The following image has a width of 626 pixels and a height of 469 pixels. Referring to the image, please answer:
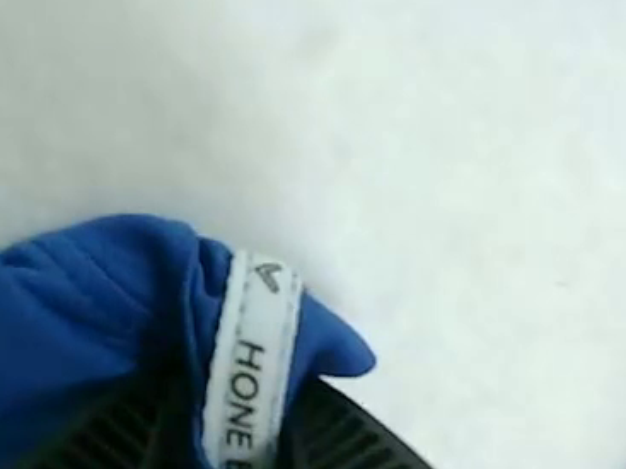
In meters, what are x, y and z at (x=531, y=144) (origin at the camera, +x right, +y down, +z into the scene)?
(0.031, -0.013, 0.112)

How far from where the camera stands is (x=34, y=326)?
4.32 inches

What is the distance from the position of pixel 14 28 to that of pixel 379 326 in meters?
0.07

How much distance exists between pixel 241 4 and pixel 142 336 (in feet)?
0.16

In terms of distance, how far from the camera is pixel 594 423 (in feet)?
0.41

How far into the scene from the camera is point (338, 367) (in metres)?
0.12

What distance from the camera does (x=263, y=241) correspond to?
113mm

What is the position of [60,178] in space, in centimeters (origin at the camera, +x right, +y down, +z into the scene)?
(-3.6, -0.8, 10.8)

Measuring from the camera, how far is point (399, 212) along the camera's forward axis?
4.45 inches

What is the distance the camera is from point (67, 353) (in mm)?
112

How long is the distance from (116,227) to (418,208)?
0.04 meters

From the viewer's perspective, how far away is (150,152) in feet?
0.35

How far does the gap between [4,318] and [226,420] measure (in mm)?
35

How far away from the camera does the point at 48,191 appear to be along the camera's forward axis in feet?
0.36

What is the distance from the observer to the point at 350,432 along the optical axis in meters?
0.11

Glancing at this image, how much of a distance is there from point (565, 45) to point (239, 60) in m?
0.04

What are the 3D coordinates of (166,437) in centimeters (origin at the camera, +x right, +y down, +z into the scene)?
(-2.1, 2.9, 10.8)
